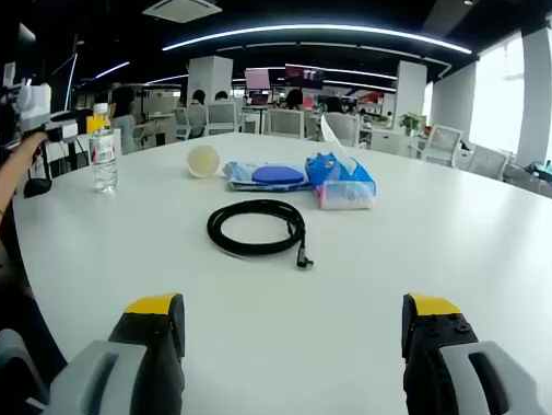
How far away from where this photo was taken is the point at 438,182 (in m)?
0.617

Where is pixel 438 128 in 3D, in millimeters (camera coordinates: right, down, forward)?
(1890, -895, 2086)

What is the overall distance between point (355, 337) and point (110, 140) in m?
0.505

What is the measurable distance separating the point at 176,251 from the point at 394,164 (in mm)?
800

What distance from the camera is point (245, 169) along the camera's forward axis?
493 mm

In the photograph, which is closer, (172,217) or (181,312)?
(181,312)

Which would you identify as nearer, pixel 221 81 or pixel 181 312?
pixel 181 312

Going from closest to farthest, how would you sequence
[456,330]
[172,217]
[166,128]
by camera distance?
[456,330], [172,217], [166,128]

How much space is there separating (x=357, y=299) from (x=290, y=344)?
0.265ft

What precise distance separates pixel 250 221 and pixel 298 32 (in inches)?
209.10

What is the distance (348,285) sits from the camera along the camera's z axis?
0.703 ft

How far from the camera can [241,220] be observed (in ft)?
1.066

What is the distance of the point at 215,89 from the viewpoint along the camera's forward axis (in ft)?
15.905

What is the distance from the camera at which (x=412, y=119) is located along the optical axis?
3137 millimetres

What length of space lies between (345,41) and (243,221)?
5.570 metres

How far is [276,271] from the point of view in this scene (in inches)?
9.22

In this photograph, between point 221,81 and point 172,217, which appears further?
point 221,81

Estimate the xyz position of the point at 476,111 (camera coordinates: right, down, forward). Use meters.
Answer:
(3.963, -1.856, 2.985)

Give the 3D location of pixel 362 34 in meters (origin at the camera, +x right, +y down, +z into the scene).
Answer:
(1.823, -3.688, 3.674)

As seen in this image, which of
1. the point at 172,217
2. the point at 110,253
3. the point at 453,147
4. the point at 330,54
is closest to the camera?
the point at 110,253

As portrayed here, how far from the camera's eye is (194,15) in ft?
10.050

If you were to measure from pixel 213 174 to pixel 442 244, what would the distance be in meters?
0.480

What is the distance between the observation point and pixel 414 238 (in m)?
0.299
